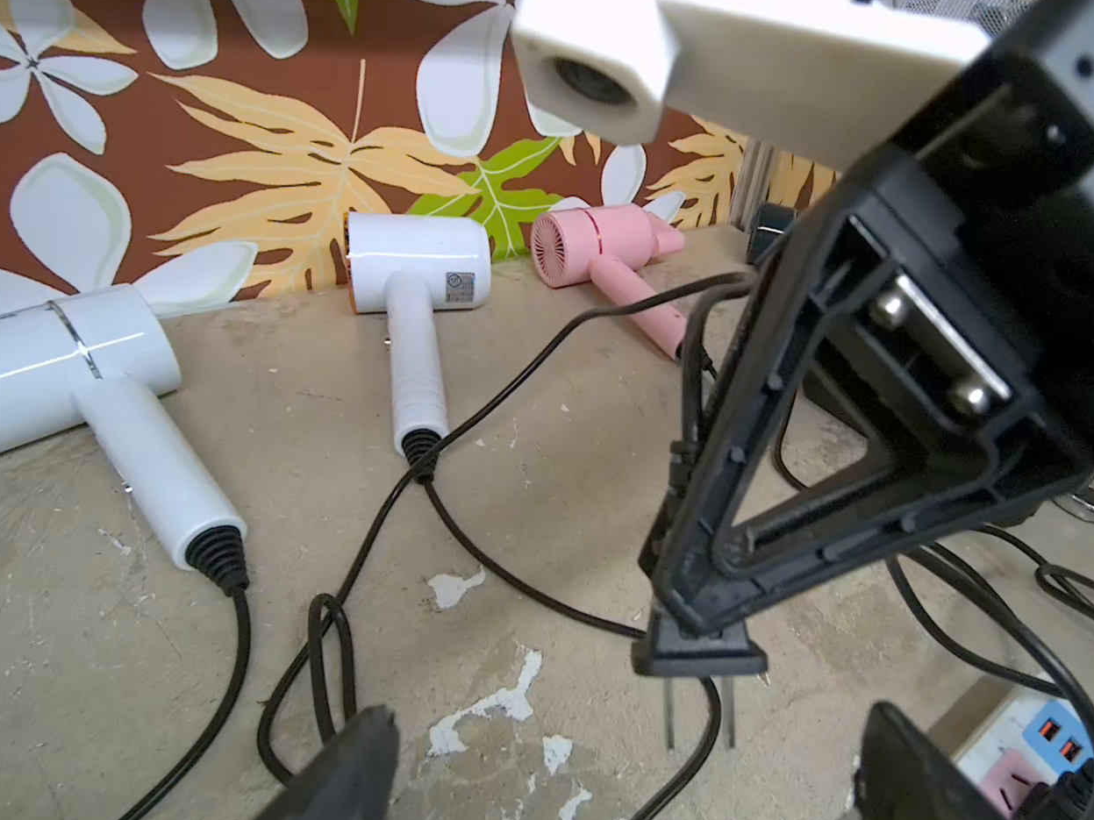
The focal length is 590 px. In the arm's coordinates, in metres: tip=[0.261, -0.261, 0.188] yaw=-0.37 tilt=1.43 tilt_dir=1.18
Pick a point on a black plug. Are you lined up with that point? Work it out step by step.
Black plug: pixel (702, 654)
Going straight down, the gripper lands: below the image
Offset right in the image ≈ 0.017 m
Offset up in the image ≈ 0.024 m
Image right, in the arm's axes = (cos(yaw), sin(yaw)) = (cos(-0.37), sin(-0.37)) = (0.932, -0.362)
Image up, in the arm's axes = (-sin(yaw), cos(yaw)) = (0.362, 0.932)
Move = offset right × image right + offset up × image up = 0.017 × (0.932, -0.362) + 0.024 × (0.362, 0.932) = (0.025, 0.016) m
New position = tip + move = (0.261, -0.261) + (0.025, 0.016) = (0.286, -0.245) m
Distance to move = √(0.025² + 0.016²) = 0.030 m
Lined up (within 0.02 m)? 0.030 ≥ 0.02, so no
